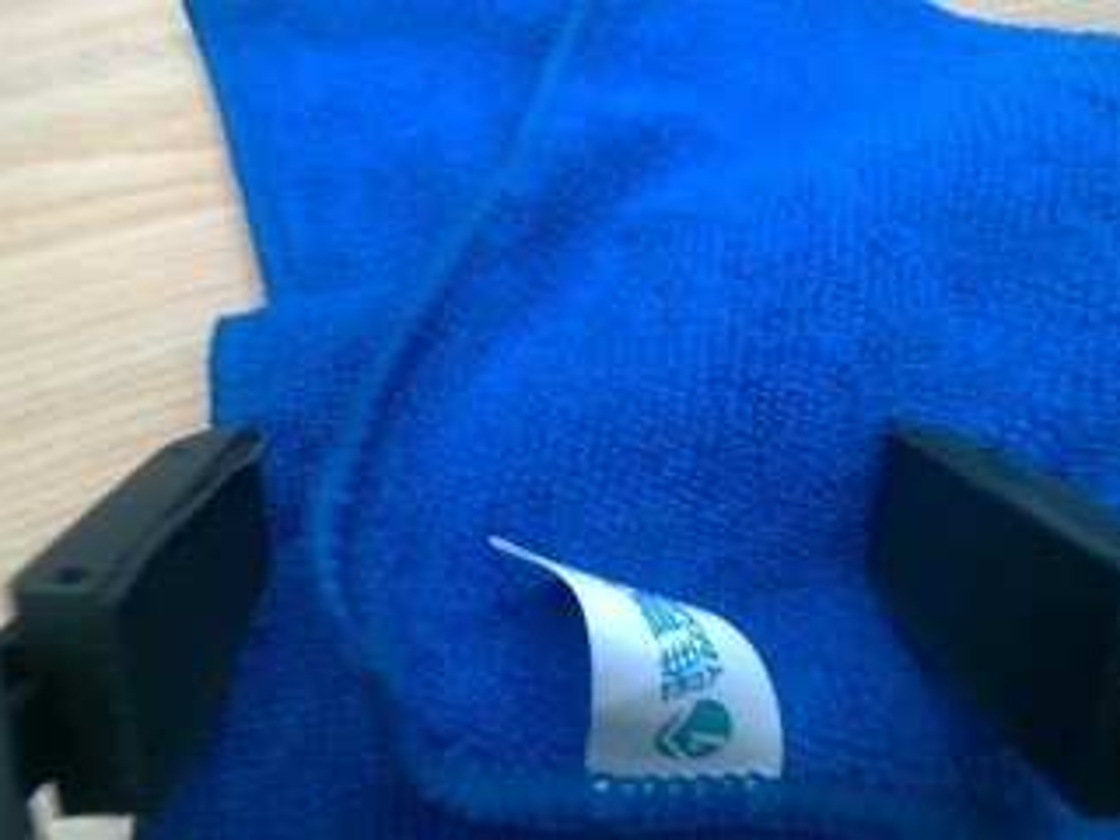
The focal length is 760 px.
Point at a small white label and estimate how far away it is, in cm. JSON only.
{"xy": [684, 708], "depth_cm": 8.3}
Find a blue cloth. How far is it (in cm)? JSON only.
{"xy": [670, 236], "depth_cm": 11.4}
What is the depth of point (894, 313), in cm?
10.0
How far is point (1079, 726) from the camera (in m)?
0.065
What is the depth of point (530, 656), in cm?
8.9
